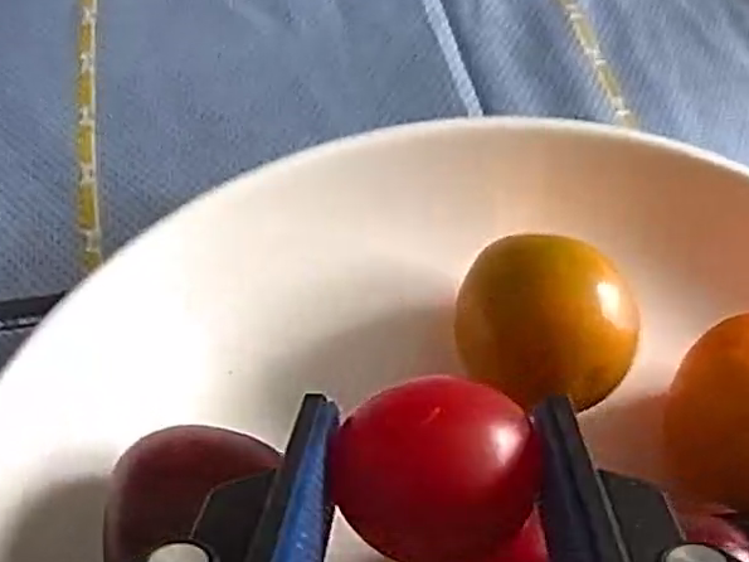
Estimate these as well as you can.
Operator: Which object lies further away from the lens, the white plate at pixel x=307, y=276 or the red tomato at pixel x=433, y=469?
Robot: The white plate.
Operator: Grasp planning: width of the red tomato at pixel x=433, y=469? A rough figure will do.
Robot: 3 cm.
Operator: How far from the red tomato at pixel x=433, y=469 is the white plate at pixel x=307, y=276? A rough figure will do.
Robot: 7 cm.
